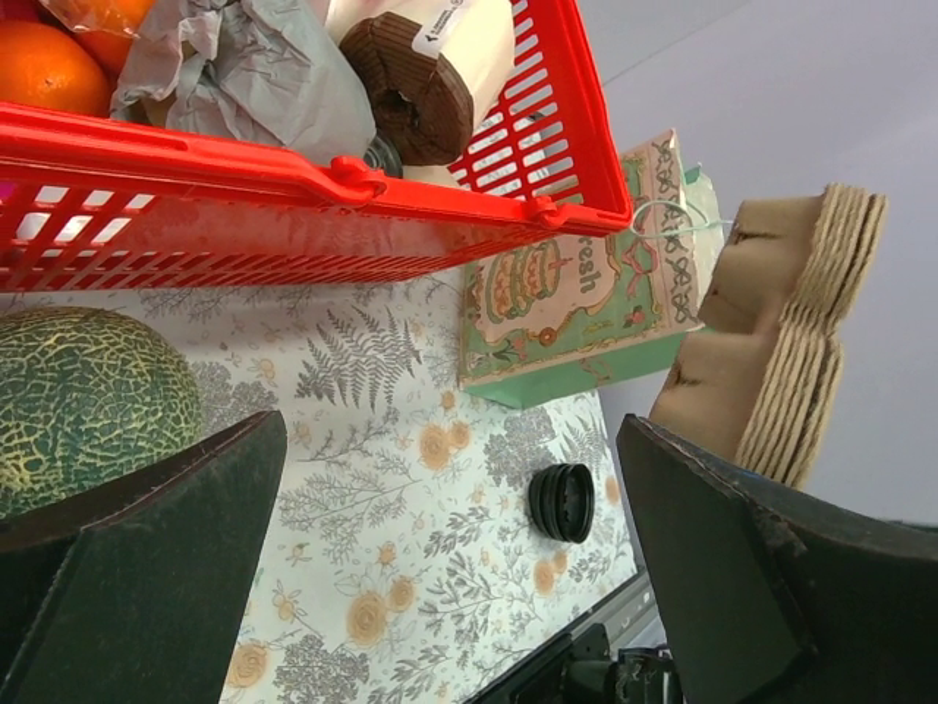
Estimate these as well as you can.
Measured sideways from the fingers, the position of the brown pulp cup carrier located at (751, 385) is 13.2 cm right.
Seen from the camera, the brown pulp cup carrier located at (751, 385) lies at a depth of 25.4 cm.
